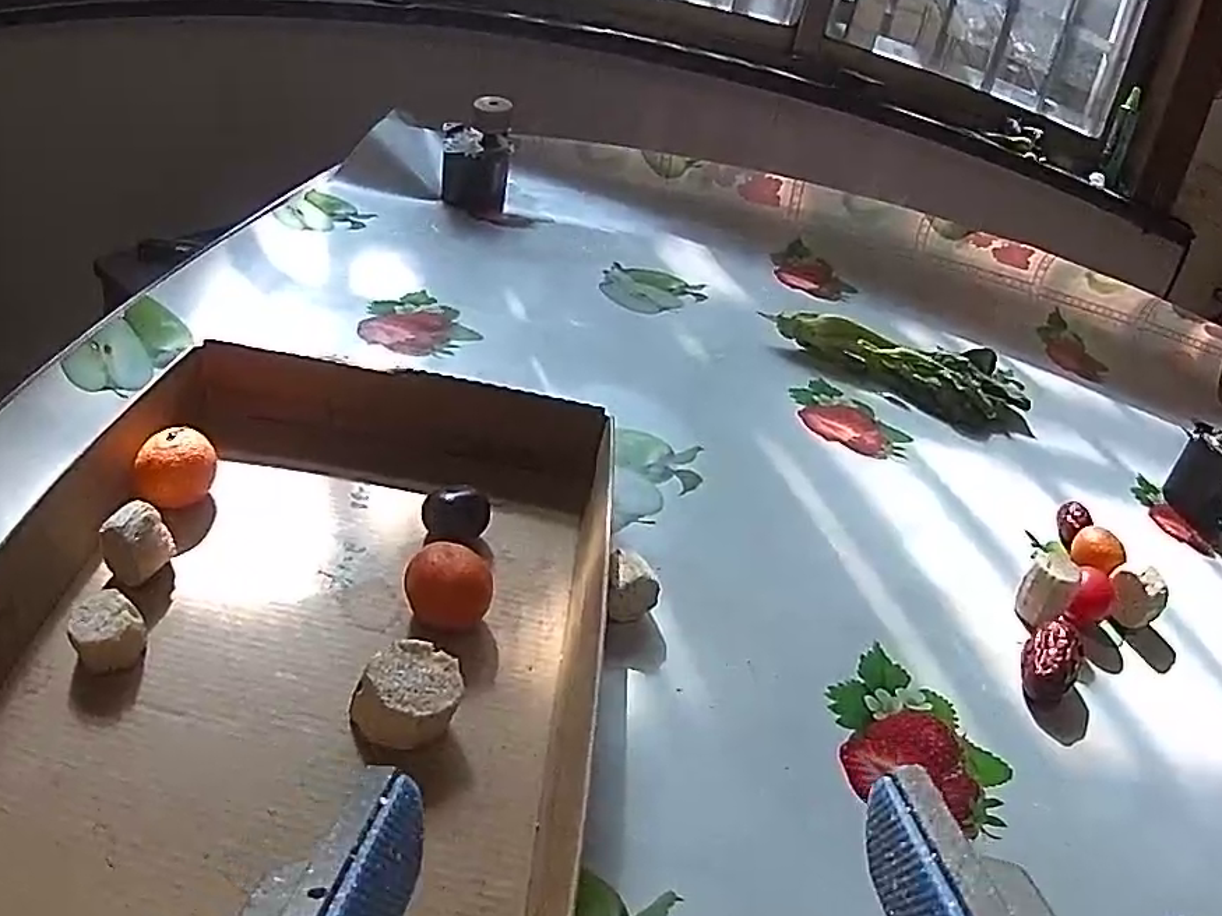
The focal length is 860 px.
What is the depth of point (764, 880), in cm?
25.6
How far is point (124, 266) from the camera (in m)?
1.089
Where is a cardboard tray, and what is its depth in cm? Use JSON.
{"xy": [32, 825], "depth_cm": 20.0}
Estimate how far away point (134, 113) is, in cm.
121.9
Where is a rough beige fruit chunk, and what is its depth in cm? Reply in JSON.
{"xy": [412, 687], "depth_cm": 25.5}
